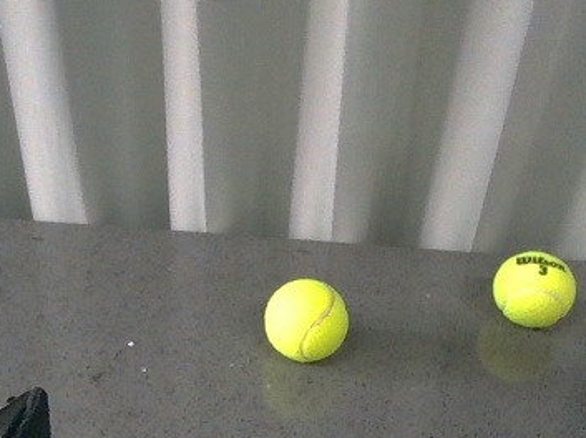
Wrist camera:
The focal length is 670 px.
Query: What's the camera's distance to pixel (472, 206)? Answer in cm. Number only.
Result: 70.0
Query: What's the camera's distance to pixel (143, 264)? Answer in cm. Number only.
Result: 65.3
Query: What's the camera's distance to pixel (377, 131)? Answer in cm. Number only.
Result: 67.3
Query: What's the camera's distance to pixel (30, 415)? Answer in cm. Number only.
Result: 8.7
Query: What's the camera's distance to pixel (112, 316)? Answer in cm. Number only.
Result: 56.9
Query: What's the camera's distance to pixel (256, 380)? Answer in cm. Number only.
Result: 50.7
